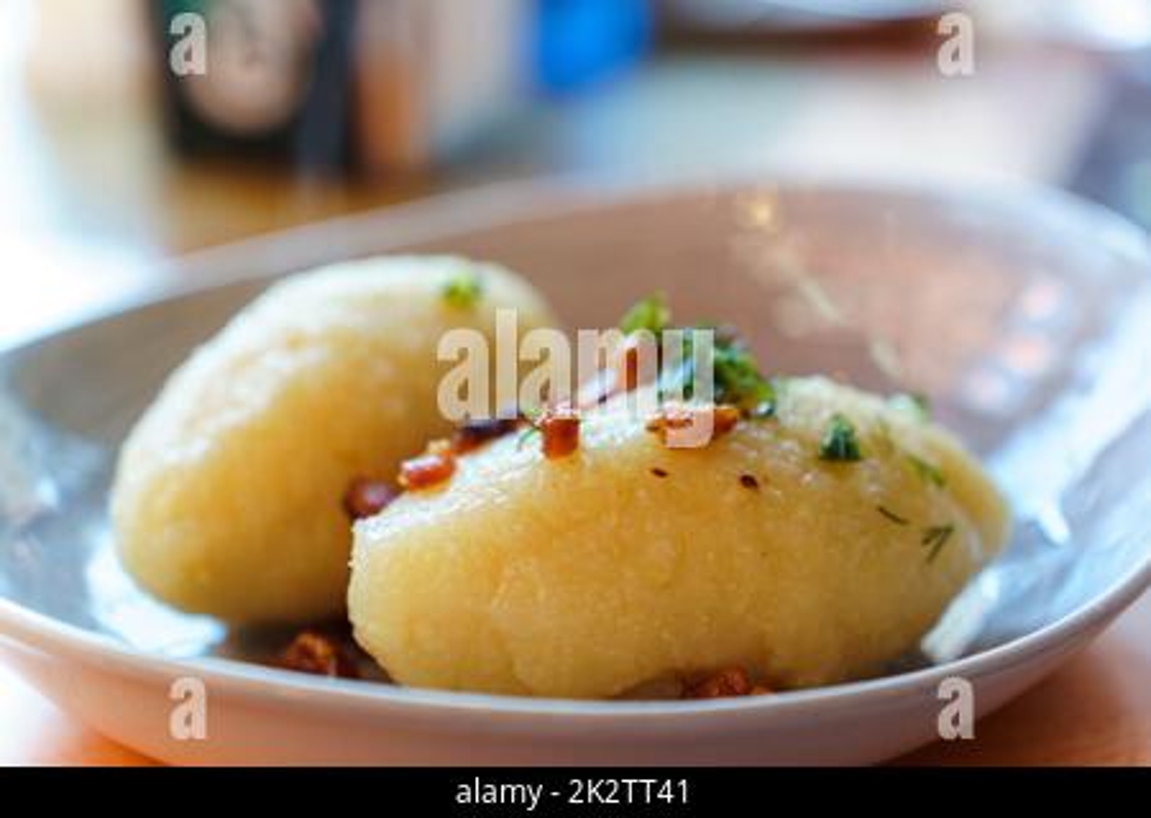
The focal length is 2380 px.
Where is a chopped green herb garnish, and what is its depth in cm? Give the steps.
Location: (725, 361)
Endpoints: (627, 310), (773, 407)
Size in the image = sqrt((773 - 627)^2 + (407 - 310)^2) = 175 px
Physical size ≈ 3.1 cm
Depth = focal length * physical size / size in the image = 2380 * 3.1 / 175 = 42.2 cm
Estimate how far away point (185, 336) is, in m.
0.513
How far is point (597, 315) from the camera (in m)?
0.549
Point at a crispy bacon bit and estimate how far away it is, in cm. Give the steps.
Location: (694, 417)
Endpoints: (648, 420), (737, 417)
Size in the image = sqrt((737 - 648)^2 + (420 - 417)^2) = 89 px
Physical size ≈ 1.5 cm
Depth = focal length * physical size / size in the image = 2380 * 1.5 / 89 = 40.1 cm
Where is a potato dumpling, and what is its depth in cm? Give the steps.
Location: (676, 553)
Endpoints: (349, 599), (1003, 512)
Size in the image = sqrt((1003 - 349)^2 + (599 - 512)^2) = 660 px
Physical size ≈ 10.7 cm
Depth = focal length * physical size / size in the image = 2380 * 10.7 / 660 = 38.6 cm
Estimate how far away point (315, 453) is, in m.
0.438
